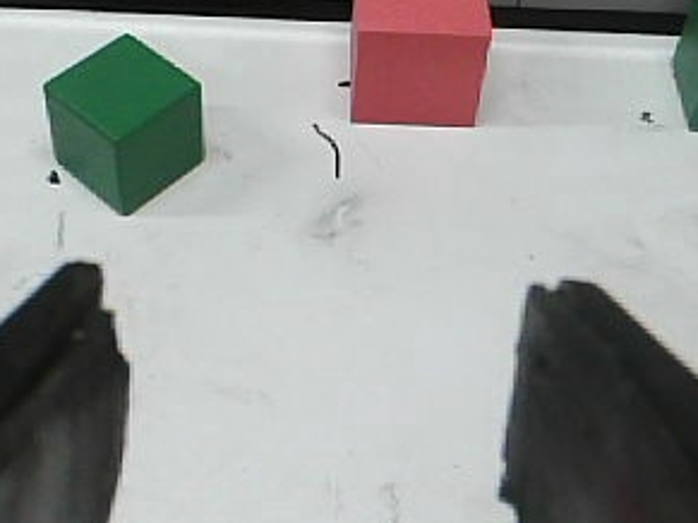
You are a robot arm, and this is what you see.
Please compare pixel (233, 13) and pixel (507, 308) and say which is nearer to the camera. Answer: pixel (507, 308)
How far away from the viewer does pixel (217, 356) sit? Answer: 47.2 cm
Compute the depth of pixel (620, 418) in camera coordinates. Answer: 9.8 cm
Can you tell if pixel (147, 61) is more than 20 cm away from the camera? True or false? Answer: true
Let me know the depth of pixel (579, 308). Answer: 10.9 cm
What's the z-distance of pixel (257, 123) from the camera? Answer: 54.8 cm
